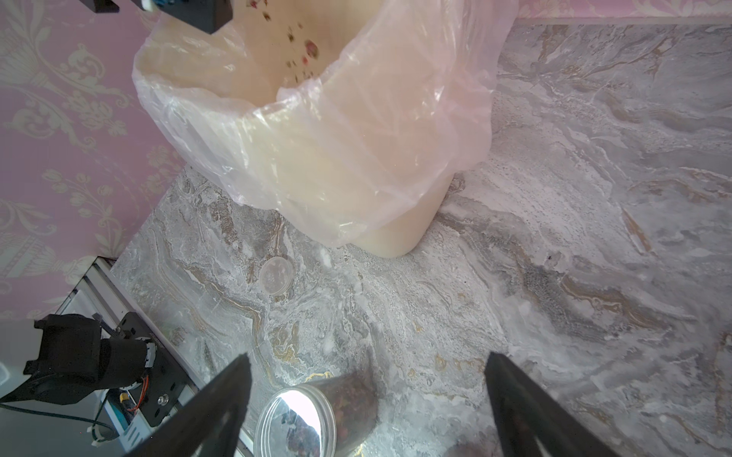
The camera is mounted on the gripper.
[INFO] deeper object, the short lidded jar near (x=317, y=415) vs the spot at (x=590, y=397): The spot at (x=590, y=397)
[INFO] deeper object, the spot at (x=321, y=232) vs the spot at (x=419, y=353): The spot at (x=419, y=353)
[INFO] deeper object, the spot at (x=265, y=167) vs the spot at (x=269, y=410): The spot at (x=269, y=410)
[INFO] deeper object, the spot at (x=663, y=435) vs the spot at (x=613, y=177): The spot at (x=613, y=177)
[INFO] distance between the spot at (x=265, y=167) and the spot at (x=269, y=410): 0.19 meters
